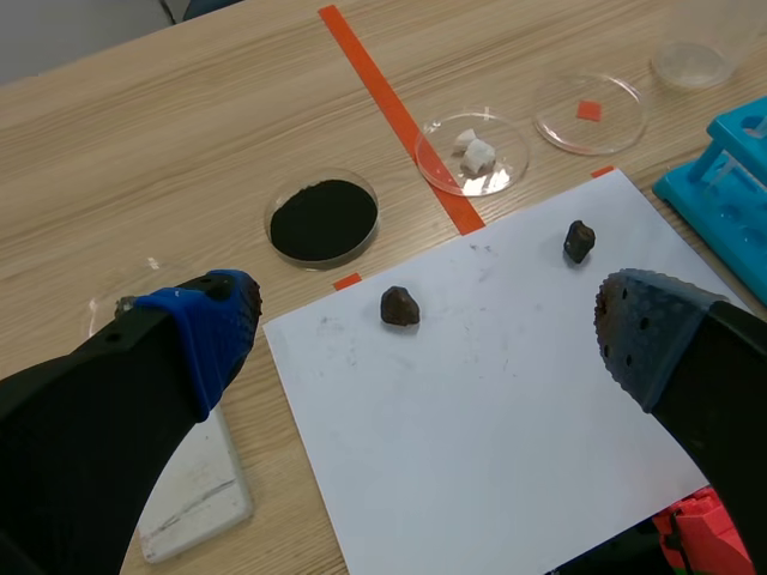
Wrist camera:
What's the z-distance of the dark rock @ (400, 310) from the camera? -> 0.314m.
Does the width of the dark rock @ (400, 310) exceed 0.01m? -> yes
